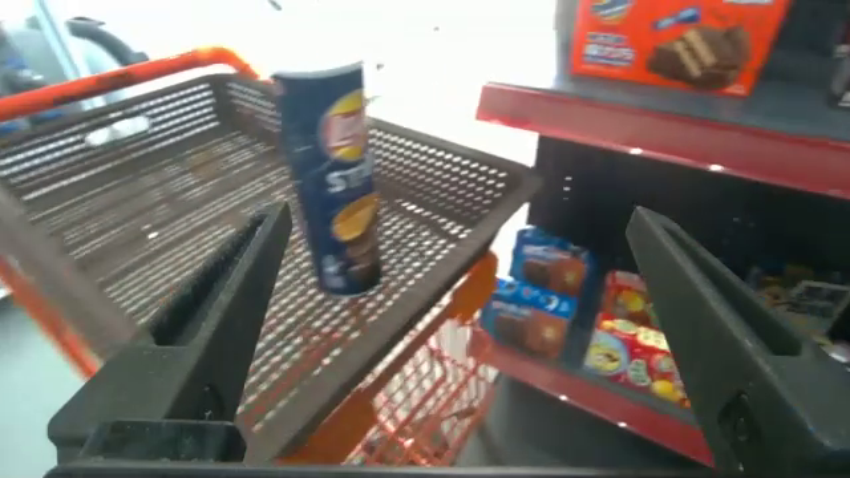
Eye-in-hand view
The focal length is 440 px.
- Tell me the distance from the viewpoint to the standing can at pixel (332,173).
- 295 mm
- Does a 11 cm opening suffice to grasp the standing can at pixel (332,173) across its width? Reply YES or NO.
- YES
